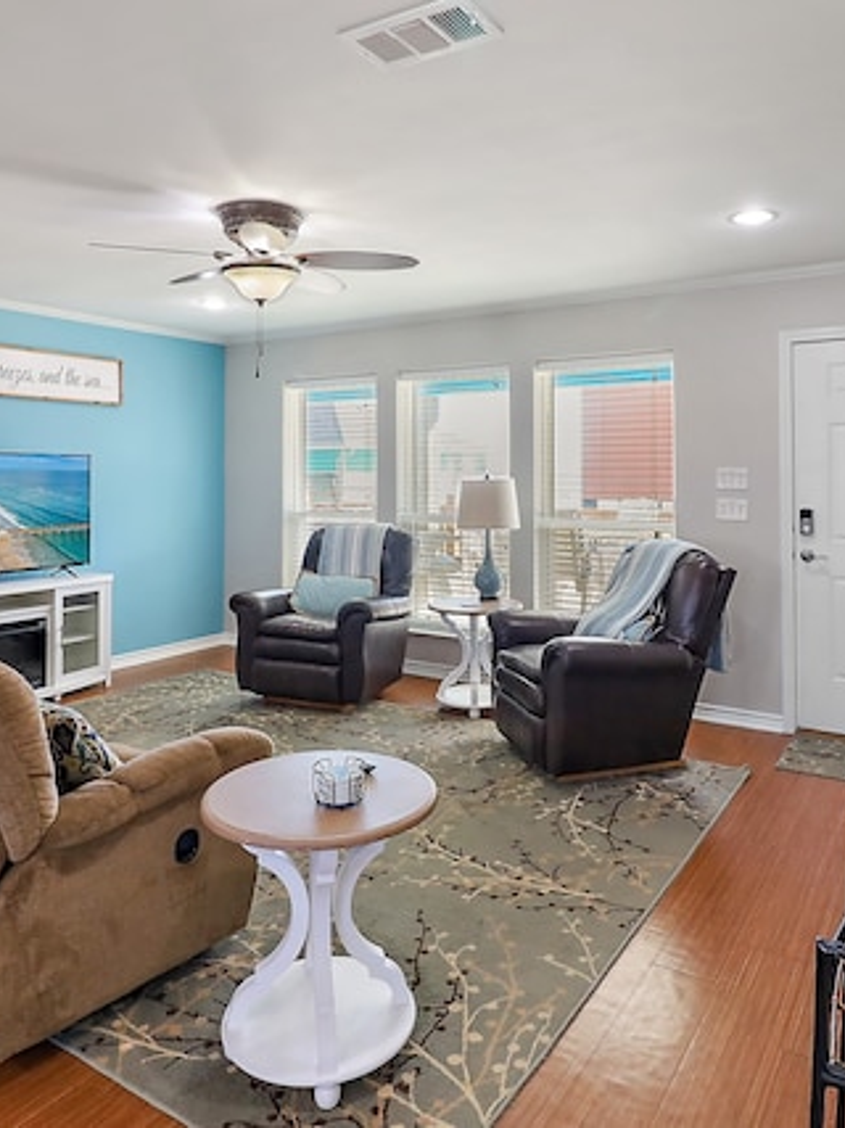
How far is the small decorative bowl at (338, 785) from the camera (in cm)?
199.8
